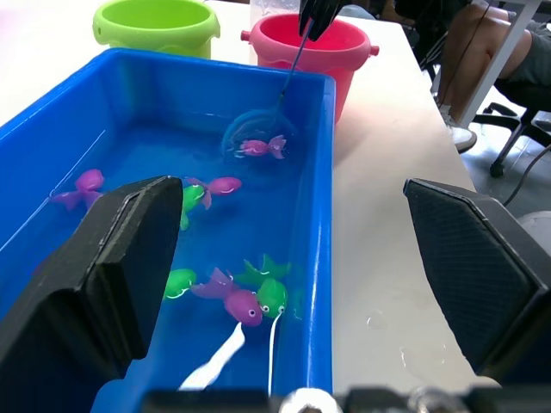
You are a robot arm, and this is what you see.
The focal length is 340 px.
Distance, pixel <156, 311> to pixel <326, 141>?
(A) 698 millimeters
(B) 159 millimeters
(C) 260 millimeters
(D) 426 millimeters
B
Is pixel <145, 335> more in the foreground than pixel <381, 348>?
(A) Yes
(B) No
A
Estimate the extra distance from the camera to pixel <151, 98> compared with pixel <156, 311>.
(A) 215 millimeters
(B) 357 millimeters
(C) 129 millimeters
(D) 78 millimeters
A
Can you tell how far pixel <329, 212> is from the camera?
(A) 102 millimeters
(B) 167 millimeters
B
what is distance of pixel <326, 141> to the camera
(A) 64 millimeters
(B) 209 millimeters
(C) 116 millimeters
B
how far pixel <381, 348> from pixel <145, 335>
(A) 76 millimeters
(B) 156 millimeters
B
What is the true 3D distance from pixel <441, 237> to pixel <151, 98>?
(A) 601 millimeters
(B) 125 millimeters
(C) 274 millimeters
C
